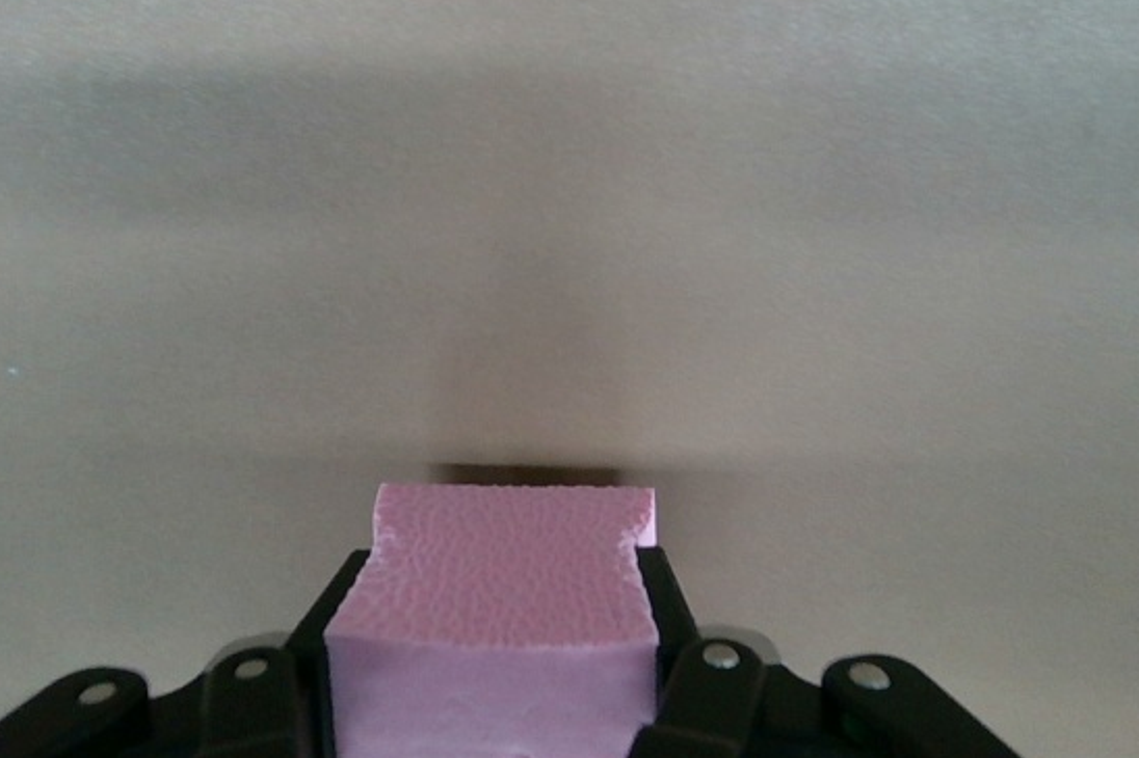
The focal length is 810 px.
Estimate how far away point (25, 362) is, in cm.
18.6
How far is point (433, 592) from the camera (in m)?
0.135
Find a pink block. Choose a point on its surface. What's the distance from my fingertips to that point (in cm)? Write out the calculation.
Where the fingertips would meet: at (507, 584), depth ~ 16.4 cm
Pink block: at (493, 632), depth ~ 12.6 cm
Ahead = object depth - fingertip depth = 12.6 - 16.4 = -3.8 cm
Right of the fingertips ~ 0.0 cm
Down from the fingertips ~ -0.6 cm
Straight-line distance = sqrt(ahead**2 + right**2 + down**2) = sqrt((-3.8)**2 + 0.0**2 + (-0.6)**2) = 3.8 cm
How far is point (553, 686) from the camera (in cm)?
12.3
